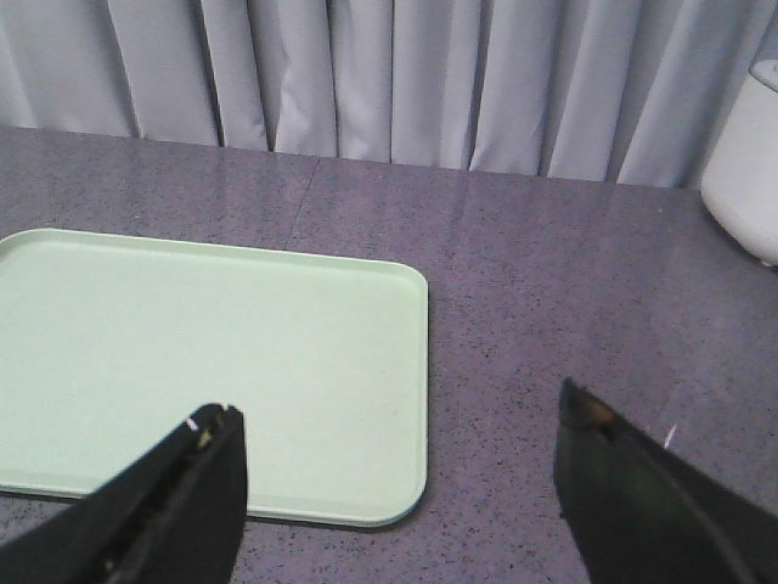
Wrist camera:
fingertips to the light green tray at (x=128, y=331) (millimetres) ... 391
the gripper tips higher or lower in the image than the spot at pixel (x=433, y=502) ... higher
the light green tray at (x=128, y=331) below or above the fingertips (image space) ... above
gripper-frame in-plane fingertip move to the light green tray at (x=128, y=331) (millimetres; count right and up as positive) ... -199, -126
